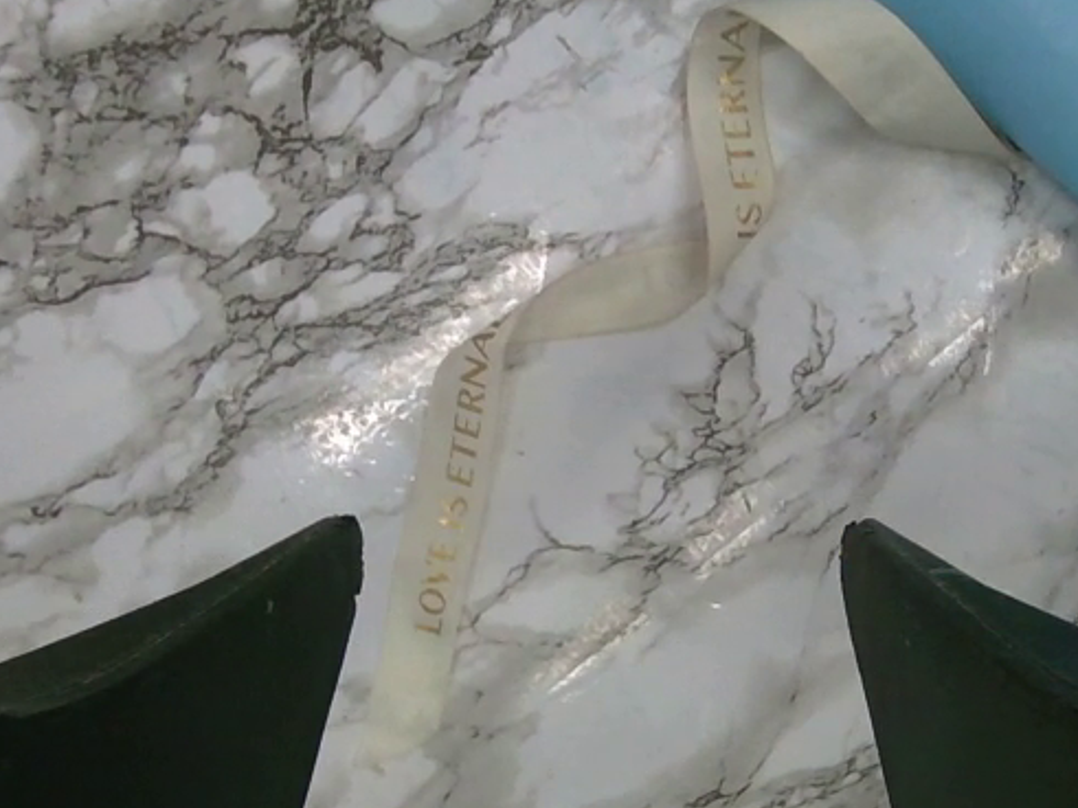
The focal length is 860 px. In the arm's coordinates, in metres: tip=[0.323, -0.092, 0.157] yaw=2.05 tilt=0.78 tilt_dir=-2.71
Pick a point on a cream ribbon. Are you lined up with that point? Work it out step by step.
Cream ribbon: at (855, 45)
Spot straight below the gripper: (594, 445)
Gap right in the image ≈ 0.074 m
Gap up in the image ≈ 0.119 m
Image right, in the arm's axes = (cos(yaw), sin(yaw)) = (cos(2.05), sin(2.05)) = (-0.461, 0.887)
Image up, in the arm's axes = (-sin(yaw), cos(yaw)) = (-0.887, -0.461)
Move = gap right × image right + gap up × image up = 0.074 × (-0.461, 0.887) + 0.119 × (-0.887, -0.461) = (-0.140, 0.011) m
Goal = tip + move = (0.323, -0.092) + (-0.140, 0.011) = (0.183, -0.081) m
Distance to move = √((-0.140)² + 0.011²) = 0.140 m
Lined up (within 0.02 m)? 0.140 ≥ 0.02, so no
